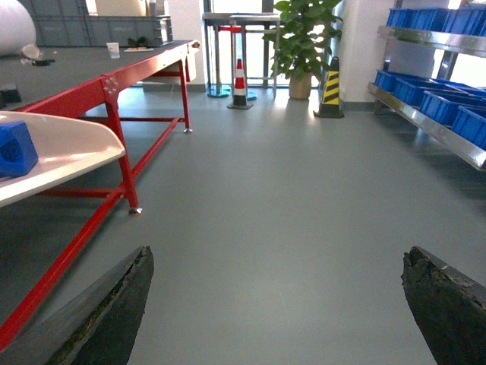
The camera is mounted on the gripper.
fingers to the tray at (61, 148) how far
In mm, please.
306 mm
